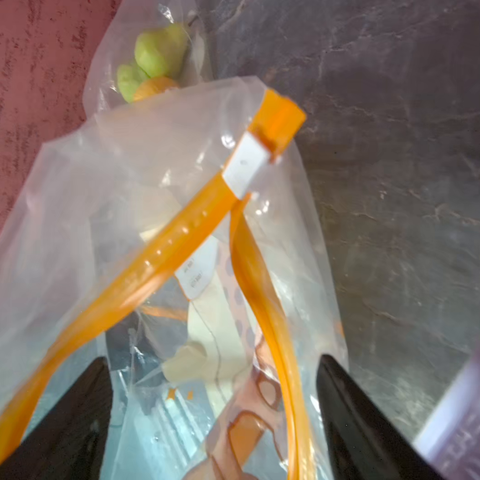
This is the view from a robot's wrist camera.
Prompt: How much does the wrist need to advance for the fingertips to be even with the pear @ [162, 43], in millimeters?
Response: 413

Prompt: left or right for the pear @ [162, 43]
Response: left

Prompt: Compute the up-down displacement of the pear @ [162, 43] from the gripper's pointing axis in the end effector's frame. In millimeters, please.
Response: 81 up

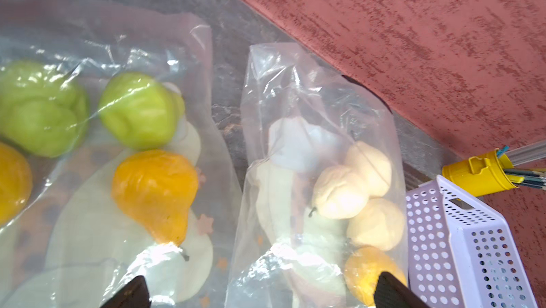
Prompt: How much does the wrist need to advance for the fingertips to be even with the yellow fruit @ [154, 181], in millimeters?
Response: 105

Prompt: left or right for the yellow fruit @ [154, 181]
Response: left

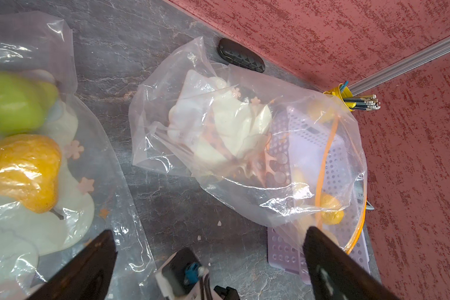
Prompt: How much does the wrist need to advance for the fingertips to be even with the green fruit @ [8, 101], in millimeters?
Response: 157

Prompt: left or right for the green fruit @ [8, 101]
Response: left

